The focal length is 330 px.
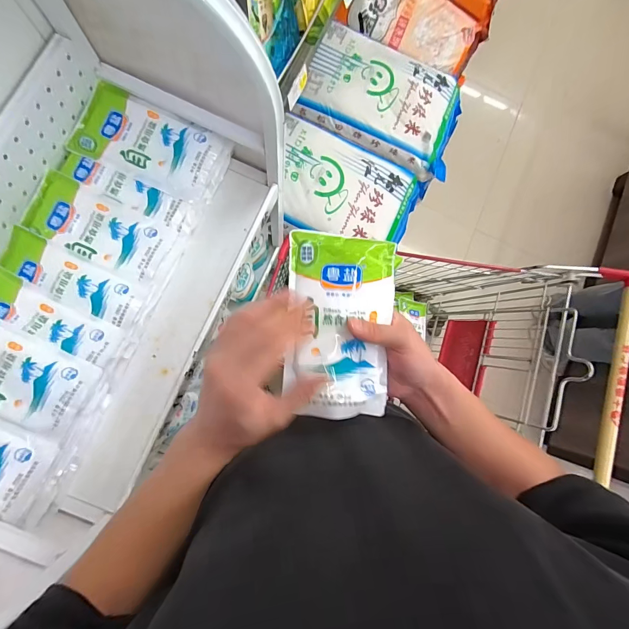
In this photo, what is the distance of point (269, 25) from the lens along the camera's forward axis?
0.59 meters

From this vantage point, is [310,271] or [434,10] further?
[434,10]

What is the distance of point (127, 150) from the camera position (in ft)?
1.55

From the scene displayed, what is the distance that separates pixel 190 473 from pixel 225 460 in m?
0.04

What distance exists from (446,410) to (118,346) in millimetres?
424

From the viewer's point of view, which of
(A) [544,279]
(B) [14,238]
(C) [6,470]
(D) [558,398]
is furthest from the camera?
(A) [544,279]

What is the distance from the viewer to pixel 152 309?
19.68 inches

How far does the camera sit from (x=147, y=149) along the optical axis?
1.566 ft

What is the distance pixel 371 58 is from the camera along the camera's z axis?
1.07 meters

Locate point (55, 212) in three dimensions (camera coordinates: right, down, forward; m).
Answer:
(-0.355, -0.139, 0.458)

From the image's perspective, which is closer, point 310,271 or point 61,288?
point 310,271

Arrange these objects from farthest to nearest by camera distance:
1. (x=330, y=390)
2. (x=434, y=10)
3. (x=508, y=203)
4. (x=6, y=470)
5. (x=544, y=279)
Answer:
(x=508, y=203) > (x=434, y=10) > (x=544, y=279) > (x=6, y=470) > (x=330, y=390)

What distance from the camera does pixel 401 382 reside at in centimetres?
37.1

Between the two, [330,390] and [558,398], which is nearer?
[330,390]

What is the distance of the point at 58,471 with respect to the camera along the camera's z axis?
1.432 ft

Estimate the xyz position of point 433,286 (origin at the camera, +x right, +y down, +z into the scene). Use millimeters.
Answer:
(381, -90, 1072)

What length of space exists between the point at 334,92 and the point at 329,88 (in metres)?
0.02

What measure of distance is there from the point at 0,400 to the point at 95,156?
0.34 metres

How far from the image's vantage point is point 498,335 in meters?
0.89

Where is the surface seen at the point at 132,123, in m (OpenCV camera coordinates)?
(-0.259, -0.272, 0.477)

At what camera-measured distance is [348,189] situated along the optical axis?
1012 mm

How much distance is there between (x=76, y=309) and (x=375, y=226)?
816 mm

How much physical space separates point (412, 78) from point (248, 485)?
1.24 m
